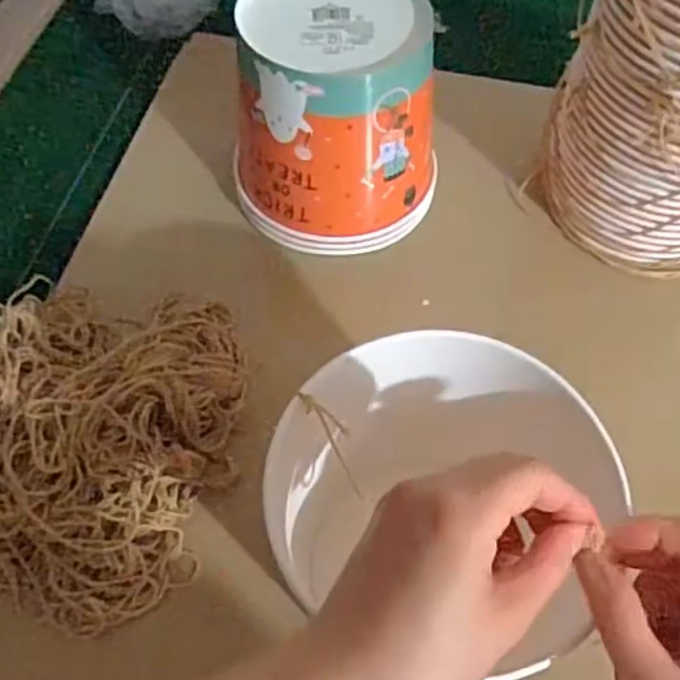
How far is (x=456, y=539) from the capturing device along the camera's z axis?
0.246m

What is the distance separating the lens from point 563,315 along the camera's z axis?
2.953 feet

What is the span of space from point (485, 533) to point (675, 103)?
1.111 ft

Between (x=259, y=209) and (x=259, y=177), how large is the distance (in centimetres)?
2.6

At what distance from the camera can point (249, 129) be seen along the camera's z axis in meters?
0.529

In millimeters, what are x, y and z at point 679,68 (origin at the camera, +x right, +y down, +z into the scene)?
(206, -165, 441)

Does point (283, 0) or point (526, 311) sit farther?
point (526, 311)

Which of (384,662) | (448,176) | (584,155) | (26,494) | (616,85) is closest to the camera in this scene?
(384,662)

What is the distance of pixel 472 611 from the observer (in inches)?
9.72

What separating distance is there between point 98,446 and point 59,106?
365mm

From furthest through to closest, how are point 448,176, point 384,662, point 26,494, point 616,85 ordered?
point 448,176 → point 616,85 → point 26,494 → point 384,662

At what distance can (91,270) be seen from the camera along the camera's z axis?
1.793 ft

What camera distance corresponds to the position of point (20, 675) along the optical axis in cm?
41.5

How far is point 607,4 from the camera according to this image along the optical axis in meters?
0.462

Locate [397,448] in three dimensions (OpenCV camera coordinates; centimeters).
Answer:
(3.3, 6.2, 42.2)

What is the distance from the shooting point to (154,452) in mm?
442

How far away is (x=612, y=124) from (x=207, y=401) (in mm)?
330

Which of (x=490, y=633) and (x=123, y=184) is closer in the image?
(x=490, y=633)

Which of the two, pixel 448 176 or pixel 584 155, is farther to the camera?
pixel 448 176

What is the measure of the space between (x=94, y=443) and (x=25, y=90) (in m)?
0.388

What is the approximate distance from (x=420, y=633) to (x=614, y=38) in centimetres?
39.6

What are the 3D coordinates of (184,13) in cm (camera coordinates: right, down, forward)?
(-14.5, -30.5, 70.7)

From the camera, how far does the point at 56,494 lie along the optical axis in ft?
1.388
